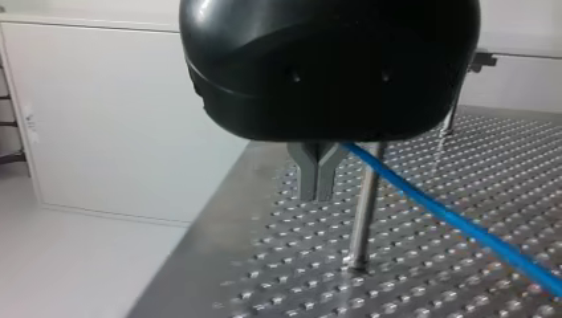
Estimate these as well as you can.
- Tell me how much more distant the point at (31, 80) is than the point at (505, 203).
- 0.95 metres
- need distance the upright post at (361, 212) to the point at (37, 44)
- 1.37 metres
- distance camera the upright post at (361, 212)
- 0.27 metres
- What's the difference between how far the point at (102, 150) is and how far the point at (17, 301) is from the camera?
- 0.27 metres
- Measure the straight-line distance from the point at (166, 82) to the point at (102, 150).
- 0.37 metres
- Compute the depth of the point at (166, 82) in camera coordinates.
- 1.25 metres
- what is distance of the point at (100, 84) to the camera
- 1.29 metres
